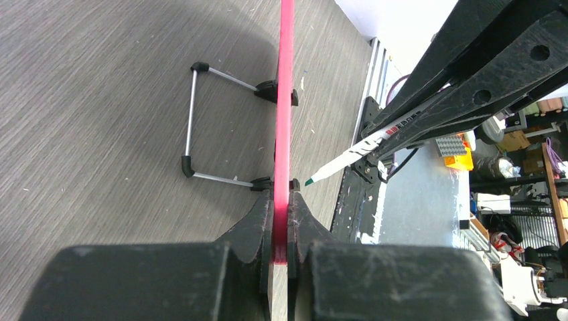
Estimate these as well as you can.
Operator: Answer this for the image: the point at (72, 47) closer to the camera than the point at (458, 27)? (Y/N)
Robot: N.
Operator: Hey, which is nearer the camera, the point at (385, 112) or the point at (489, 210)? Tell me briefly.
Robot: Pretty sure it's the point at (385, 112).
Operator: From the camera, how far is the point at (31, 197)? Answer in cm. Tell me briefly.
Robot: It's about 24.6 cm away.
